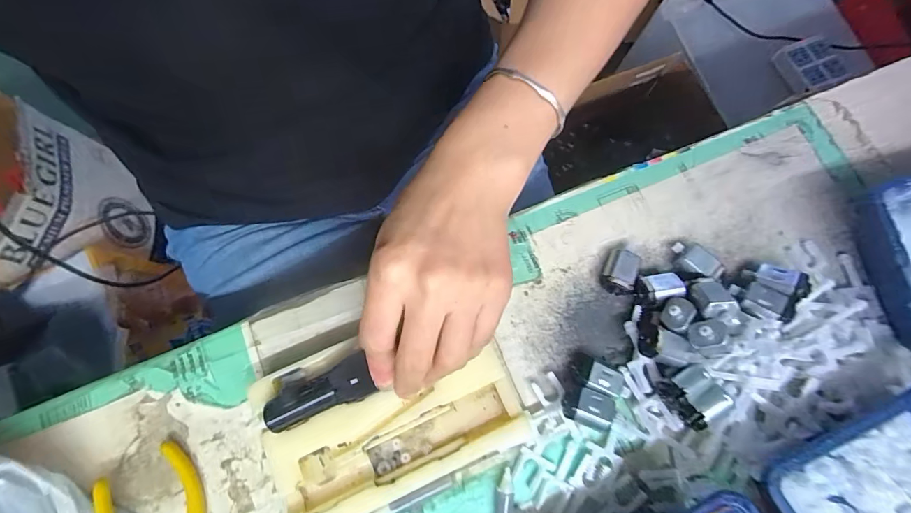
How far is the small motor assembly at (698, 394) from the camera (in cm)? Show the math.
Opposite edges: (662, 376), (704, 429)
Actual span ≈ 3.9 cm
Span in pixels = √((704 - 662)² + (429 - 376)²) = 68 px
Focal length ≈ 410 px
Depth = focal length × actual span / span in pixels = 410 × 3.9 / 68 = 23.5 cm
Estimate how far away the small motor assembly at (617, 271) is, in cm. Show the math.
Opposite edges: (626, 248), (614, 294)
Actual span ≈ 3.0 cm
Span in pixels = √((626 - 614)² + (294 - 248)²) = 48 px
Depth = focal length × actual span / span in pixels = 410 × 3.0 / 48 = 25.6 cm
